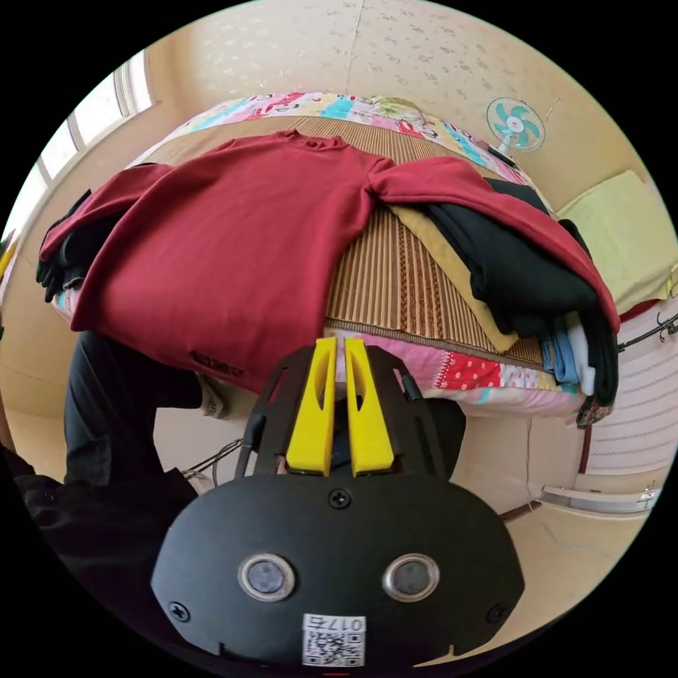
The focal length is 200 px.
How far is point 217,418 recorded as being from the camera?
818 millimetres

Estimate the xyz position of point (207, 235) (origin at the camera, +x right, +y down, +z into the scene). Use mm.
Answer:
(-226, -181, 276)

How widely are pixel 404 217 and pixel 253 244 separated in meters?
0.285

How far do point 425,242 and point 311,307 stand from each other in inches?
10.14

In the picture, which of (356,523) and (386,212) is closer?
(356,523)

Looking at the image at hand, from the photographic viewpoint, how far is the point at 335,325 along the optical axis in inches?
10.43

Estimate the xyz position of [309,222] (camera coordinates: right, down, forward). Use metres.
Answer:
(-0.050, -0.203, 0.313)

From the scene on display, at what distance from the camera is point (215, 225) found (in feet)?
0.937

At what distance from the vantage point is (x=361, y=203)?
0.341 m

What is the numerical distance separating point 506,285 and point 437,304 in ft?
0.400

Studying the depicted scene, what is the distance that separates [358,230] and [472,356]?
0.944ft

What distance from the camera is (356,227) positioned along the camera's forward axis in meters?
0.324

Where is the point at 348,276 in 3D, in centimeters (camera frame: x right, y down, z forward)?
(1.5, -9.4, 29.4)

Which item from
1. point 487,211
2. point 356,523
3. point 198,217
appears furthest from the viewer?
point 198,217

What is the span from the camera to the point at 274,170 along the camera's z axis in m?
0.357

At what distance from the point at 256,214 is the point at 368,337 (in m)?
0.295

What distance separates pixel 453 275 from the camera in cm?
31.5

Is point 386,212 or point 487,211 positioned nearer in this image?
point 487,211

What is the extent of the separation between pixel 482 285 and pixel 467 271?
0.334 ft

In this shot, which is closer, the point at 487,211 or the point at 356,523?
the point at 356,523

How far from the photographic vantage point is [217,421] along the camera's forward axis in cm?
83.1

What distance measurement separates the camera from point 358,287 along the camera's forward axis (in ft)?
0.949

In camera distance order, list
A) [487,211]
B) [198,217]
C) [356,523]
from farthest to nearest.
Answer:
[198,217] > [487,211] > [356,523]
